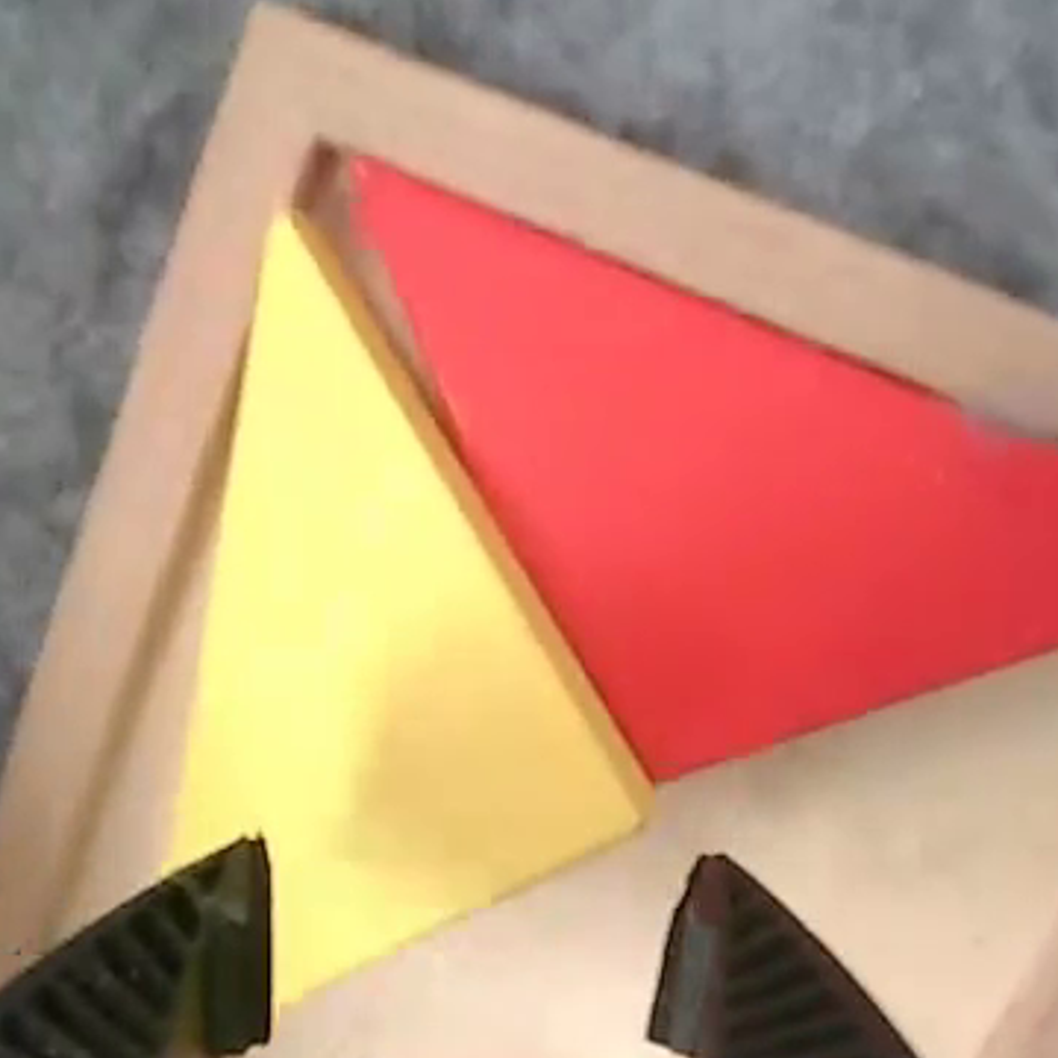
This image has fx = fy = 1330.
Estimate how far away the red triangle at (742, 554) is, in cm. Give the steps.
Real size ≈ 4.4 cm
Opposite edges: (651, 773), (827, 352)
Size in pixels = √((827 - 651)² + (773 - 352)²) = 456 px
Depth = focal length × real size / size in pixels = 1330 × 4.4 / 456 = 12.8 cm
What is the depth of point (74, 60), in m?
0.13
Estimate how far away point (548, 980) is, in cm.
14.8
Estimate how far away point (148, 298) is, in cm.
13.6
